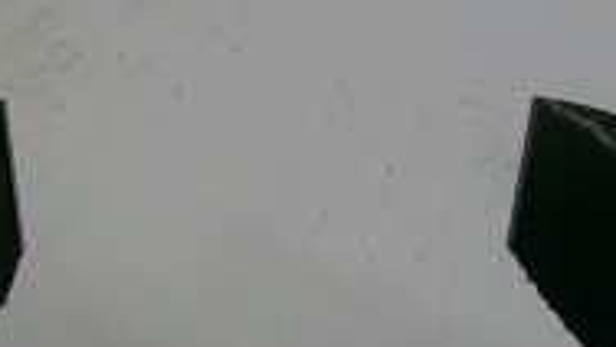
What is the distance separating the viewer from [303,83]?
0.835 feet

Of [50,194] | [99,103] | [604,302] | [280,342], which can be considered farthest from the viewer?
[99,103]

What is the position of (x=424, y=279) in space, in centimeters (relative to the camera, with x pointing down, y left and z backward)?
(2.9, -3.1, -19.8)

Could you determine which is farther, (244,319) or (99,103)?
(99,103)

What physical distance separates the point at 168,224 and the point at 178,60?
0.079m

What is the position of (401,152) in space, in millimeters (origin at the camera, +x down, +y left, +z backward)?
(-7, -29, -232)

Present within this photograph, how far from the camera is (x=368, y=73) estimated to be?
259 mm

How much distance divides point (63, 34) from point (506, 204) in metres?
0.176

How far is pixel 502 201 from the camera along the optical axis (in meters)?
0.219

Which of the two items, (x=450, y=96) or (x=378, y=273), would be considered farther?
(x=450, y=96)

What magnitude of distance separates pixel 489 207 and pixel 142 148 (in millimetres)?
109

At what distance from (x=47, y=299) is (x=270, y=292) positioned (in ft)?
0.201

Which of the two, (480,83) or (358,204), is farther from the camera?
(480,83)

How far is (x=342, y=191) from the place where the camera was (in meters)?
0.220

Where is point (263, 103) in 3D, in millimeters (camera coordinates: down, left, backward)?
(-24, 16, -247)

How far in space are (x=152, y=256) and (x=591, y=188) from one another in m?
0.132

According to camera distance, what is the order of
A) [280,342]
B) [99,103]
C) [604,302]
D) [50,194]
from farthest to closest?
[99,103] > [50,194] > [280,342] > [604,302]

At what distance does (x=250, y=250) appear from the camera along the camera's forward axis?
0.666 feet

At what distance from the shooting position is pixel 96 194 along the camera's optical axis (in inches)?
8.50

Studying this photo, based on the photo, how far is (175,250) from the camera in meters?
0.202

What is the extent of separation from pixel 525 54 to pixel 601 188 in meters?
0.182

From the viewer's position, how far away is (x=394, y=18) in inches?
11.17

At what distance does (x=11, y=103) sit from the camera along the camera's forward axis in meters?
0.244
